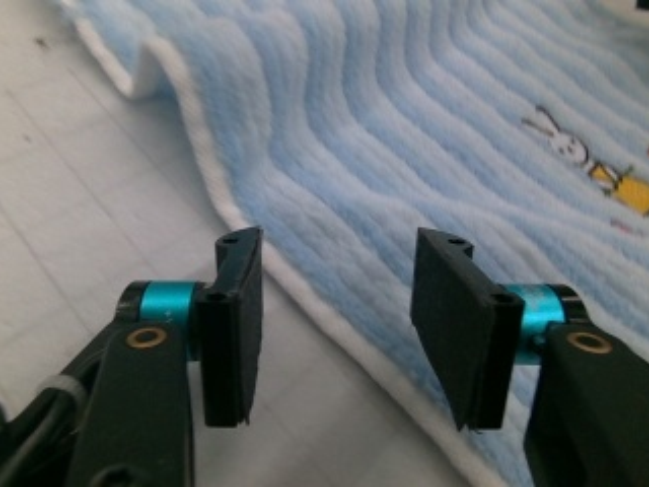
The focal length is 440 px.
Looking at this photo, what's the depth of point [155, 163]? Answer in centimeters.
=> 12.6 cm or so.
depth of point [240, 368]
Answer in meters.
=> Somewhere near 0.070 m.
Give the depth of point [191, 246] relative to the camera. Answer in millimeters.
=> That's 115 mm.
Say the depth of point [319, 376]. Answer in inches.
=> Looks like 4.2 in.
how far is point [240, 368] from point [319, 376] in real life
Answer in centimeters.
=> Around 4.0 cm.
